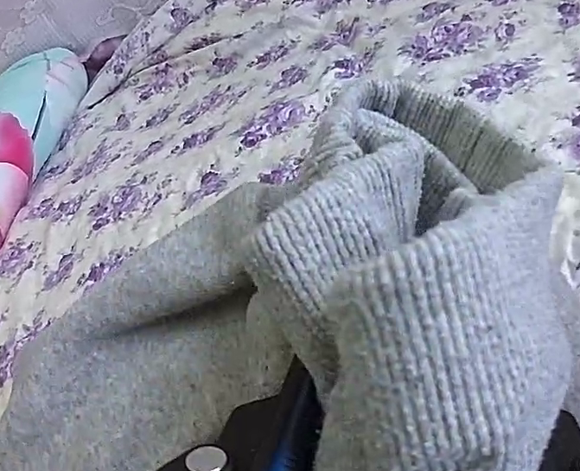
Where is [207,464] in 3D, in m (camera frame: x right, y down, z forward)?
(-0.014, 0.036, 0.079)

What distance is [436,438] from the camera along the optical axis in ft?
0.229

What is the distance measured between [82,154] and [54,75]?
0.194 metres

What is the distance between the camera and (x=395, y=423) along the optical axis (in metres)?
0.073

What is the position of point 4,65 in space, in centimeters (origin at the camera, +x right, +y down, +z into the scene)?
(-51.1, -28.5, 79.9)

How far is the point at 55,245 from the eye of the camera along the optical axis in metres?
0.480

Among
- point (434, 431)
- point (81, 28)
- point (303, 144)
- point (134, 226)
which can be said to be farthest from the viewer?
point (81, 28)

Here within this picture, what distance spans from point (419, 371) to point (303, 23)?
1.885ft

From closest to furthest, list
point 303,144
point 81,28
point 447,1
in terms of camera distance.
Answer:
point 303,144, point 447,1, point 81,28

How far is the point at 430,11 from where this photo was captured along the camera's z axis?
473mm

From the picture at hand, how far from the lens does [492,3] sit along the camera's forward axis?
0.432m

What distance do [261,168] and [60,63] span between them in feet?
1.858

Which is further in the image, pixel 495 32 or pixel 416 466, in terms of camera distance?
pixel 495 32

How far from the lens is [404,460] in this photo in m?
0.072

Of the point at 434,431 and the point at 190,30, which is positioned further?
the point at 190,30

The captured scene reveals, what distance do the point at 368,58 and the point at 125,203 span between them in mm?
252

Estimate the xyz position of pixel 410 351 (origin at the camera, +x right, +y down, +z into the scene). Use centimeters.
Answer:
(1.7, 1.6, 7.3)

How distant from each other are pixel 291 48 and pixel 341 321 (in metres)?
0.541

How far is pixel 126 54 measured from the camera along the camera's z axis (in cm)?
72.9

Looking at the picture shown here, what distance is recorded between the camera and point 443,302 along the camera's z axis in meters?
0.073

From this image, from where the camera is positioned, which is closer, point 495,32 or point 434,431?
point 434,431

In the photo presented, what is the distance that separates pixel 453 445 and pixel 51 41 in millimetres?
915

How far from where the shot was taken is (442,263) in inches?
2.90
